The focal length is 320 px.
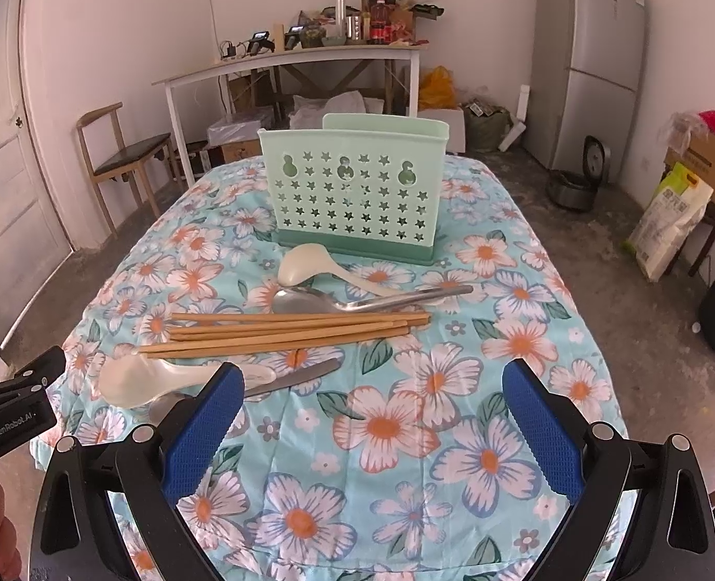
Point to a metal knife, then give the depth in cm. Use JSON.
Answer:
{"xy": [297, 381], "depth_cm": 23.0}

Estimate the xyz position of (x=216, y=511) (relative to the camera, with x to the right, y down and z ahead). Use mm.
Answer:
(-92, 142, 154)

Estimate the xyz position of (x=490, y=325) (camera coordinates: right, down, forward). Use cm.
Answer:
(11.6, 3.2, 26.1)

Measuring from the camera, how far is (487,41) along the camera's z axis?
1565 millimetres

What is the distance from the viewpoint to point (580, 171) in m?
1.586

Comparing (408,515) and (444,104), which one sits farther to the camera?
(444,104)

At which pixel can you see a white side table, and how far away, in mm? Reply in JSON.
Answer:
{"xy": [315, 56], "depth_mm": 931}

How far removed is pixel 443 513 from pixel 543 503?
0.067m

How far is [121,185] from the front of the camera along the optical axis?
138.6 centimetres

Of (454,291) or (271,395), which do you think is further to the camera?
(454,291)

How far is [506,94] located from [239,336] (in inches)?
94.20

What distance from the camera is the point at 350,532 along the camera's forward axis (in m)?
0.148

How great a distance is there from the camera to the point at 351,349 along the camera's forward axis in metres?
0.252

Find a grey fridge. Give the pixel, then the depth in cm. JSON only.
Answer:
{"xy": [588, 62], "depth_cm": 110.5}

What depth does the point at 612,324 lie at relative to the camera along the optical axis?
2.725 feet

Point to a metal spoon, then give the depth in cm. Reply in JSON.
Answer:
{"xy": [362, 300], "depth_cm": 29.0}

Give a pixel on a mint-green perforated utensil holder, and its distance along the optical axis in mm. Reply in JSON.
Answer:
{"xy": [354, 194], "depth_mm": 295}

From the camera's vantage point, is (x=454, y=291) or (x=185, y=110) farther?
(x=185, y=110)

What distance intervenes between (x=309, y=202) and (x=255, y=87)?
6.130 feet

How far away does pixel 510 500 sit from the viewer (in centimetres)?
15.1

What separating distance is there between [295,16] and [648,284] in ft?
8.701

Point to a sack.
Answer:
[671,220]

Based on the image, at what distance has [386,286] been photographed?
0.982 feet
